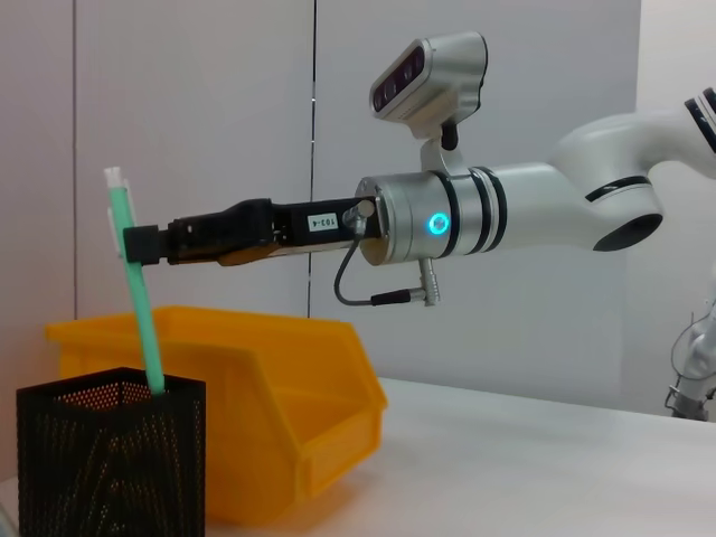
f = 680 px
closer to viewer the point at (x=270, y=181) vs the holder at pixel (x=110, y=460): The holder at pixel (x=110, y=460)
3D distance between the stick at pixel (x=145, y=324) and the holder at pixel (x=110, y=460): 7.6cm
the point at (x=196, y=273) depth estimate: 71.6cm
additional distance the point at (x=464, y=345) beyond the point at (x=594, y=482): 30.9cm
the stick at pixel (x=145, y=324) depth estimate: 37.6cm
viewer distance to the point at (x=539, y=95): 80.1cm
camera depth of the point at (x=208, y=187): 72.7cm
